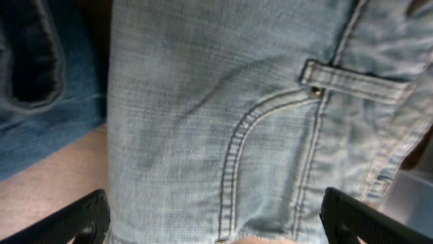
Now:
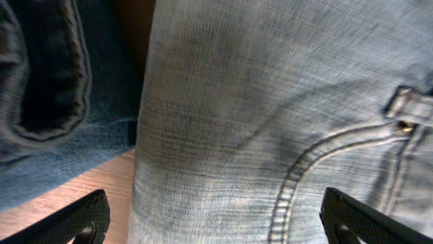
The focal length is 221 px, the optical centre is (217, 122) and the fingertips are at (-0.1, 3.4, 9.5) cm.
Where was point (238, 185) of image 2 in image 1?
[192, 143]
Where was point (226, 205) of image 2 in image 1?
[184, 159]
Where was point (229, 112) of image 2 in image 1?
[179, 85]
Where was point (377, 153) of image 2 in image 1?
[300, 113]
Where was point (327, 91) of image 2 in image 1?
[256, 65]
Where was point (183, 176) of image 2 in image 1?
[146, 138]
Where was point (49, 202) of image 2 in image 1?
[35, 175]
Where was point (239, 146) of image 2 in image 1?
[190, 112]
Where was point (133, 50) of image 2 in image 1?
[97, 38]
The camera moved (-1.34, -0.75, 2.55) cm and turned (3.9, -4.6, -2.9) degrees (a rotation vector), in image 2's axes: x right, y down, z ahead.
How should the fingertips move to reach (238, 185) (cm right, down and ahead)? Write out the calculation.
Match in image 1: (192, 143)
Lens distortion: small
Corrected for the turn = (192, 143) rotated by (-3.9, 4.6, 2.9) degrees = (208, 157)
Disparity in x = 208 - 238 = -30 px
Pixels from centre = 208 - 217 = -9 px
Depth = (focal length * move right - pixels from centre * move ahead) / disparity = (221 * (-1.34) - (-9) * 2.55) / (-30) = (-296.14 - (-22.95)) / (-30) = -273.19 / (-30) = 9.1 cm
Right of the camera = (x - centre x) * depth / focal length = (238 - 217) * 9.1 / 221 = 0.9 cm
Down from the camera = (y - centre y) * depth / focal length = (185 - 122) * 9.1 / 221 = 2.6 cm
Offset = (right, down, depth) - fingertips = (0.9, 2.6, 9.1) - (-0.1, 3.4, 9.5) = (1.0, -0.8, -0.4) cm
Between the fingers? yes
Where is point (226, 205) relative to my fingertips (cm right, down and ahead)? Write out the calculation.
Match in image 1: (184, 159)
Lens distortion: small
Corrected for the turn = (184, 159) rotated by (-3.9, 4.6, 2.9) degrees = (199, 173)
Disparity in y = 173 - 205 = -32 px
Pixels from centre = 173 - 122 = 51 px
Depth = (focal length * move down - pixels from centre * move ahead) / disparity = (221 * (-0.75) - 51 * 2.55) / (-32) = (-165.75 - 130.05) / (-32) = -295.8 / (-32) = 9.2 cm
Right of the camera = (x - centre x) * depth / focal length = (226 - 217) * 9.2 / 221 = 0.4 cm
Down from the camera = (y - centre y) * depth / focal length = (205 - 122) * 9.2 / 221 = 3.5 cm
Offset = (right, down, depth) - fingertips = (0.4, 3.5, 9.2) - (-0.1, 3.4, 9.5) = (0.5, 0.1, -0.3) cm
Between the fingers? yes
